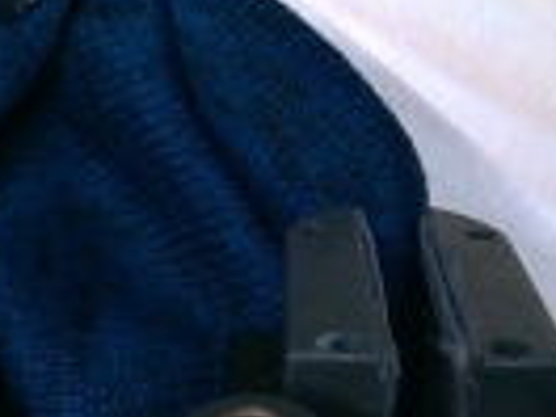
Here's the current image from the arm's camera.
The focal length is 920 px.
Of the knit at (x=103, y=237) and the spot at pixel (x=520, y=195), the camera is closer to the knit at (x=103, y=237).
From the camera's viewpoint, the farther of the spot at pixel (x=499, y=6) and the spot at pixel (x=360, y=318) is the spot at pixel (x=499, y=6).
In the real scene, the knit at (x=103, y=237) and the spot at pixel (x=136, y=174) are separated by 8 mm, point to point.
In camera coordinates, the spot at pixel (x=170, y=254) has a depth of 100 mm.
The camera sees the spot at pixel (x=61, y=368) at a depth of 93 mm.
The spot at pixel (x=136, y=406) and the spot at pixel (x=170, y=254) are 17 mm apart.
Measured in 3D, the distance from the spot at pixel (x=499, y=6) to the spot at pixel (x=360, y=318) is 86 mm.
